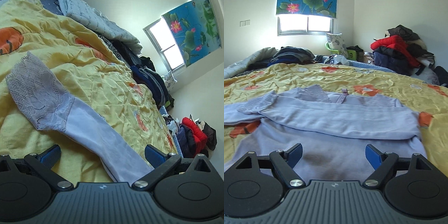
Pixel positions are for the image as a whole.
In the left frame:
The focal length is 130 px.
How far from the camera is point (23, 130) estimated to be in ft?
0.360

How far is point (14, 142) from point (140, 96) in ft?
1.602

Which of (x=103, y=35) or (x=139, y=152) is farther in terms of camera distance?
(x=103, y=35)

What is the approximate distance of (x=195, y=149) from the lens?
4.749 feet

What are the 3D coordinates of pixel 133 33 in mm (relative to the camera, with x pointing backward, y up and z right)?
(-1760, 1221, 349)

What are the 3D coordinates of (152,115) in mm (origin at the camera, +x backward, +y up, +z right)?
(-562, -15, 179)

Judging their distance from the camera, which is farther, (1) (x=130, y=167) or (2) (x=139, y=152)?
(2) (x=139, y=152)

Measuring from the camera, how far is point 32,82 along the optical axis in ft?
0.433

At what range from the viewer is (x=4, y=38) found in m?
0.113

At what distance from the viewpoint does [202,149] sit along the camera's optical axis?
1.502 m

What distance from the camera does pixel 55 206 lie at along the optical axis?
41mm

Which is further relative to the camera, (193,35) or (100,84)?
(193,35)

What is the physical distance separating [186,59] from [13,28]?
278.7cm

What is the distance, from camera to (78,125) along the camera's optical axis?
0.168m

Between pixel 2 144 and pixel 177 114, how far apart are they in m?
2.874

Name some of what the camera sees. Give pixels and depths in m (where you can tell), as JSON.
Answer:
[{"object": "grey lace cuff", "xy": [38, 96]}, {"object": "light blanket", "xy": [101, 24], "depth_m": 0.681}]

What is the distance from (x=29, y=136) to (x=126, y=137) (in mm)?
209

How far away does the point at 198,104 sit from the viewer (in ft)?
7.527
